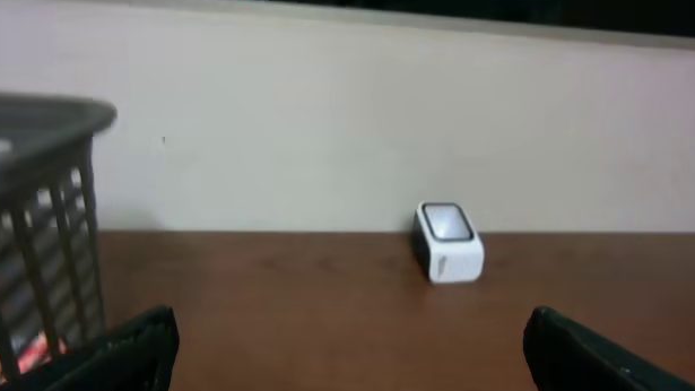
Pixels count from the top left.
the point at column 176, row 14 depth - 52.6 centimeters
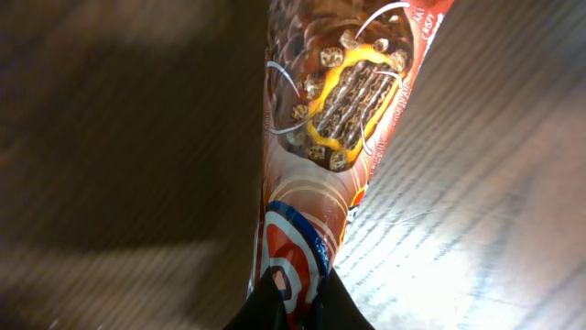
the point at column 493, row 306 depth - 15.2 centimeters
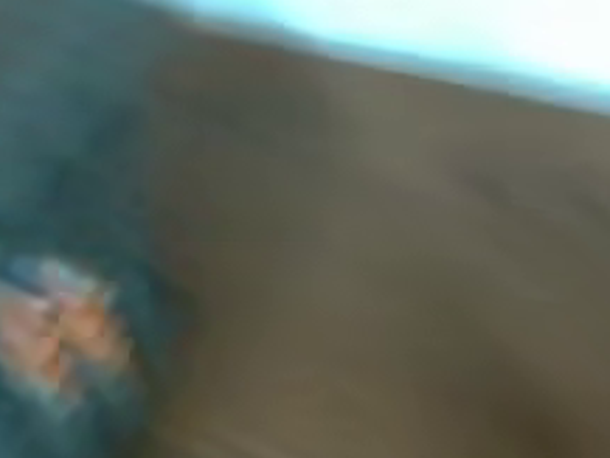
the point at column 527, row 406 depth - 55.4 centimeters
